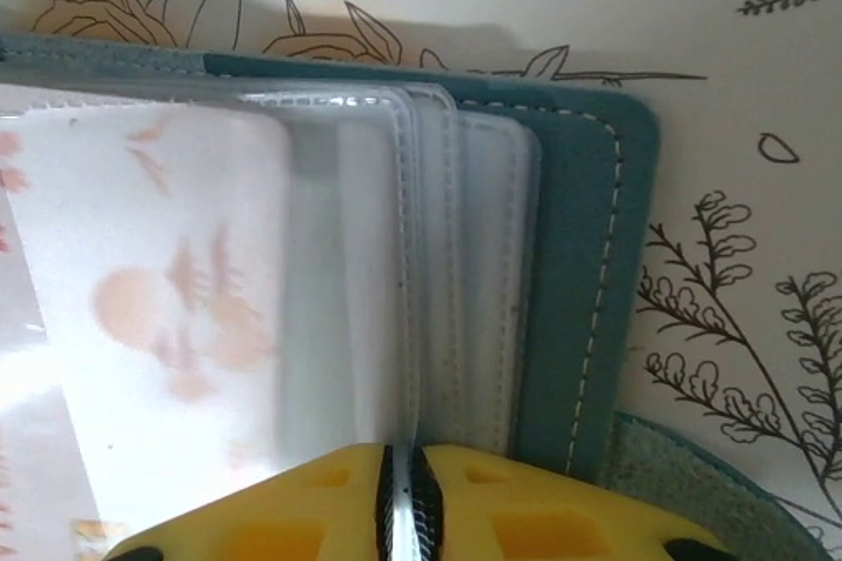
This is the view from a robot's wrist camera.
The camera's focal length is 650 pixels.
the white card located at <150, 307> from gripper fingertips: 1.7 inches.
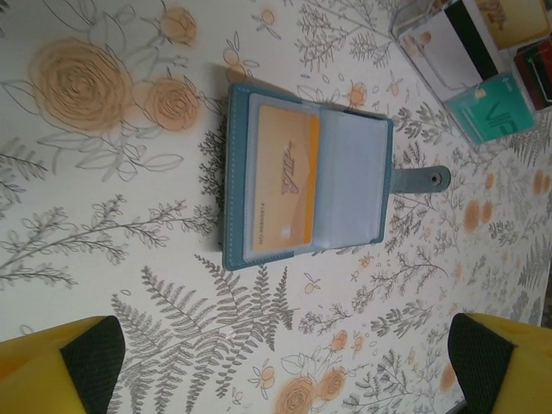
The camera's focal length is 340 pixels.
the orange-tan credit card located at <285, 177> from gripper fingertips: 5.0 inches.
